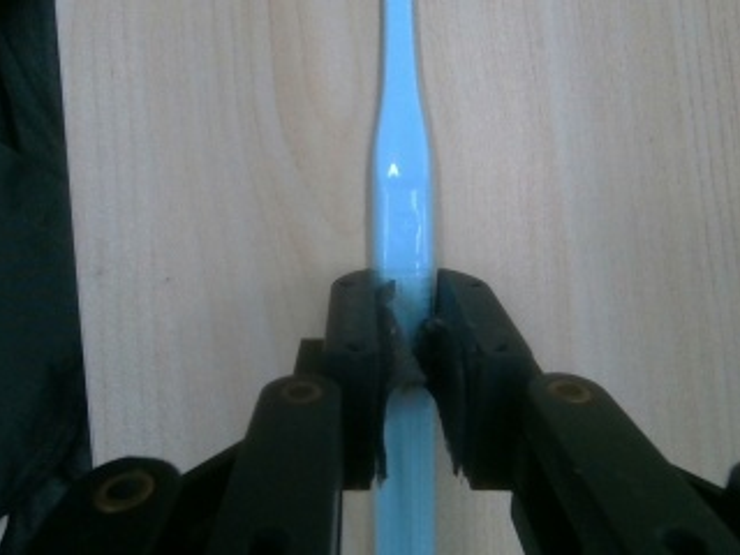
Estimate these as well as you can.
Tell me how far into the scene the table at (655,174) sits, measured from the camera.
11 cm

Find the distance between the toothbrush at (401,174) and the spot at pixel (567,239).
4 cm

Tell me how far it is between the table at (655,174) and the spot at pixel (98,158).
12 cm

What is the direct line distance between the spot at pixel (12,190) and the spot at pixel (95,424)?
14 cm

